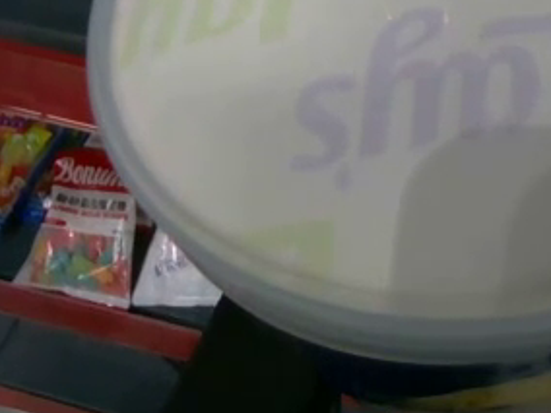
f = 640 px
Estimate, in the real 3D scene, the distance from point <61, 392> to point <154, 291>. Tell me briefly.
approx 46.2 centimetres
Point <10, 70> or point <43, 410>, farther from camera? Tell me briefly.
Point <43, 410> is farther.
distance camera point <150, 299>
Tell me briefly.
Around 70.8 centimetres.
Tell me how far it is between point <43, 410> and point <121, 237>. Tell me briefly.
About 50.8 centimetres, straight-line.
